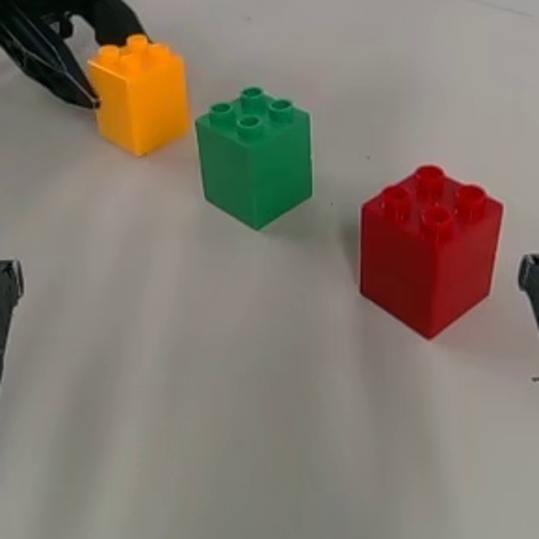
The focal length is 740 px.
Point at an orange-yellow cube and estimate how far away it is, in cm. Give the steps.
Position in the image: (136, 77)
Edges: (131, 38), (150, 152)
Size in the image = sqrt((150 - 131)^2 + (152 - 38)^2) = 116 px
Actual size: about 5.0 cm
Distance from the camera = focal length * actual size / size in the image = 740 * 5.0 / 116 = 31.9 cm
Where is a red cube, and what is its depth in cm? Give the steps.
Position in the image: (430, 229)
Edges: (361, 241), (493, 261)
Size in the image = sqrt((493 - 361)^2 + (261 - 241)^2) = 134 px
Actual size: about 4.1 cm
Distance from the camera = focal length * actual size / size in the image = 740 * 4.1 / 134 = 22.6 cm
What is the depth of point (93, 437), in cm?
21.4
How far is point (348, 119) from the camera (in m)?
0.343
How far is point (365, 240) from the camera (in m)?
0.235
